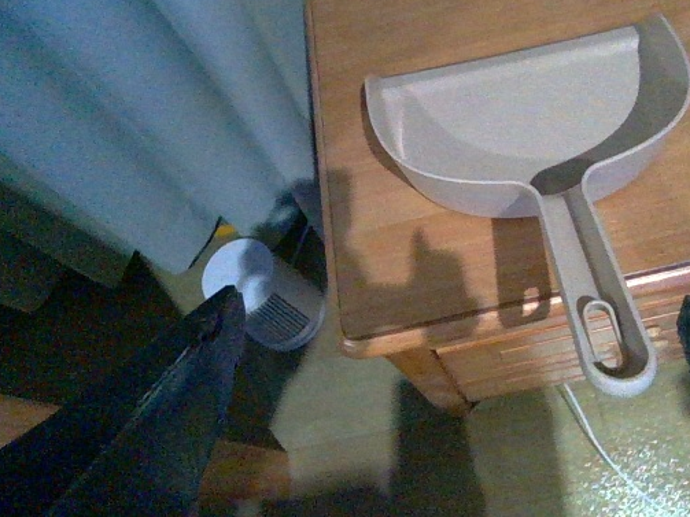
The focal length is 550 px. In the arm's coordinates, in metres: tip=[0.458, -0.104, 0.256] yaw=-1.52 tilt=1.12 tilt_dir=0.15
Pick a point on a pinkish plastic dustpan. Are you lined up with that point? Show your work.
Pinkish plastic dustpan: pixel (523, 121)
Where the gripper would land if lowered vertically: (504, 475)
Error right in the picture: about 0.034 m
Error up in the picture: about 0.240 m
Picture right, in the arm's axes = (cos(yaw), sin(yaw)) = (cos(-1.52), sin(-1.52)) = (0.051, -0.999)
Picture up, in the arm's axes = (-sin(yaw), cos(yaw)) = (0.999, 0.051)
Move = error right * picture right + error up * picture up = 0.034 * (0.051, -0.999) + 0.240 * (0.999, 0.051) = (0.241, -0.022) m
Goal = tip + move = (0.458, -0.104) + (0.241, -0.022) = (0.699, -0.126) m
Distance to move = sqrt(0.241^2 + (-0.022)^2) = 0.242 m
Lined up (within 0.02 m)? 0.242 >= 0.02, so no
